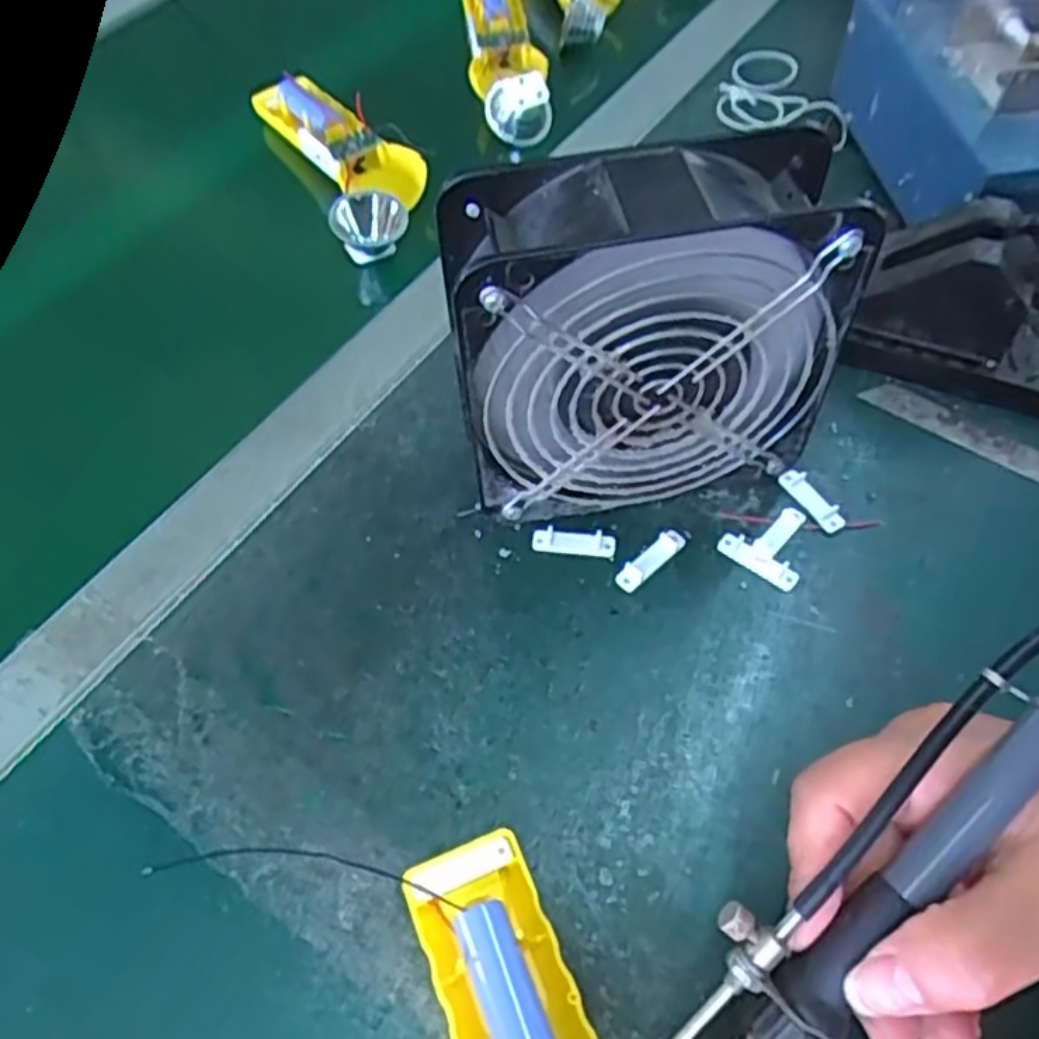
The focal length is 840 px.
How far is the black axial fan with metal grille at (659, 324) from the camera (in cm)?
34.5
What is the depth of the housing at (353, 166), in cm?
54.1
